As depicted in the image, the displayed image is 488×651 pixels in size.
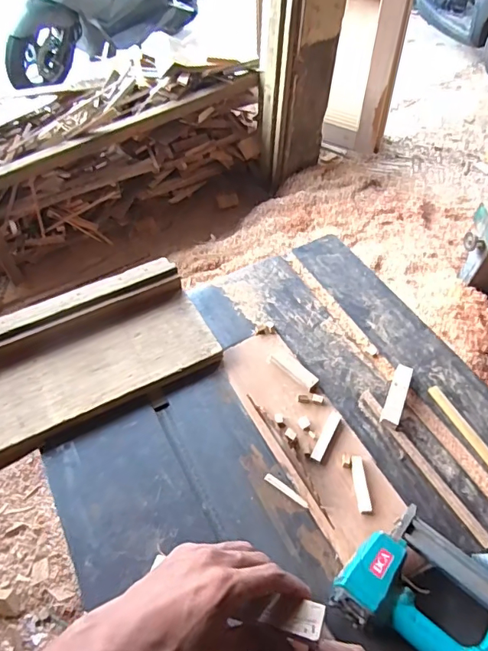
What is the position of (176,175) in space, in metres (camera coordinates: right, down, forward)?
(-0.313, -0.696, 2.188)

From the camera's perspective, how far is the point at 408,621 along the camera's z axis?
0.57 m

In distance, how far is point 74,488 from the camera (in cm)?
71.6

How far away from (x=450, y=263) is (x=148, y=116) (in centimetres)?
140.4

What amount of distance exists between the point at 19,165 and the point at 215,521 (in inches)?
61.31

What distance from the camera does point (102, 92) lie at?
6.015ft

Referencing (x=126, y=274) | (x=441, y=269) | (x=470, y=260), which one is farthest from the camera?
(x=441, y=269)

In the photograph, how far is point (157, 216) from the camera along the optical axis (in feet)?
7.24

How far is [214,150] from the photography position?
7.458ft

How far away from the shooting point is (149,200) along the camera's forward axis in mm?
2152

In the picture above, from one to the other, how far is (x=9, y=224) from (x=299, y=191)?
128.3 centimetres

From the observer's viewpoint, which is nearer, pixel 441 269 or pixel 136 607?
pixel 136 607

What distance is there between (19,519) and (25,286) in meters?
1.01

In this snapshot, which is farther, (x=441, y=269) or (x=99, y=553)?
(x=441, y=269)

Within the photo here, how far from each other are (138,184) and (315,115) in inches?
34.97

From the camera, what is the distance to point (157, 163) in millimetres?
2083

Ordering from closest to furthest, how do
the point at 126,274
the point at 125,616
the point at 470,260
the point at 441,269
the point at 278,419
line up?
the point at 125,616, the point at 278,419, the point at 126,274, the point at 470,260, the point at 441,269

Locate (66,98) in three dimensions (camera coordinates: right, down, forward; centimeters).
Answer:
(-67.3, -85.9, 179.1)

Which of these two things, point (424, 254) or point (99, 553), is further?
point (424, 254)

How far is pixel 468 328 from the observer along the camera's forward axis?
1.50m

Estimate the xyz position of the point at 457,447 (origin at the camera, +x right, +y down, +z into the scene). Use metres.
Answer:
(0.345, 0.198, 0.766)

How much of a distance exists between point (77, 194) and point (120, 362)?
53.30 inches

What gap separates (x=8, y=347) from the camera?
2.727 feet
